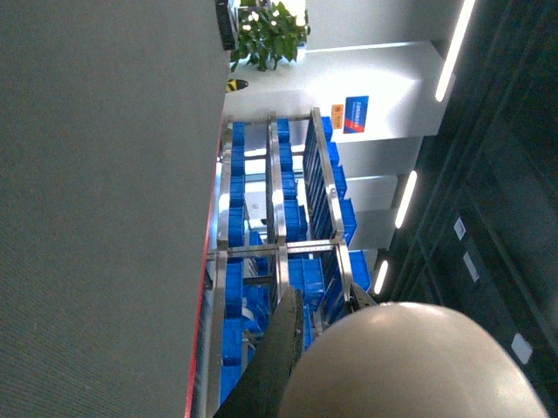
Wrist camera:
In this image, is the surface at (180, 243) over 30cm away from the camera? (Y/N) Y.
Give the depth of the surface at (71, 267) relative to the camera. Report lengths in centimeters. Roughly 28.2cm from the viewpoint.
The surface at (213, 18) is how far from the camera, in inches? Depth: 41.5in.
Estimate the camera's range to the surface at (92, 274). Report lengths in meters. Approximately 0.310m.
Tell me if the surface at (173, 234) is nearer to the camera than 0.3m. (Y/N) N.
